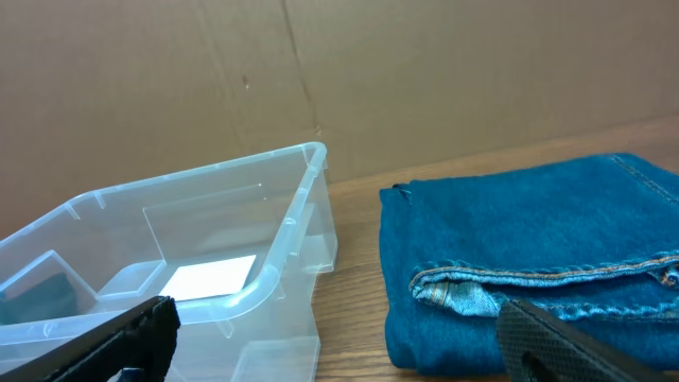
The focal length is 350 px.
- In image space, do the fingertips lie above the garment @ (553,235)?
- no
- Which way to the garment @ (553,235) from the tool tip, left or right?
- right
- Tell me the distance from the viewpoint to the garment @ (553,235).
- ~0.300 m
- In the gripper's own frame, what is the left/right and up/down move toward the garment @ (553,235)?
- right by 0.189 m, down by 0.090 m
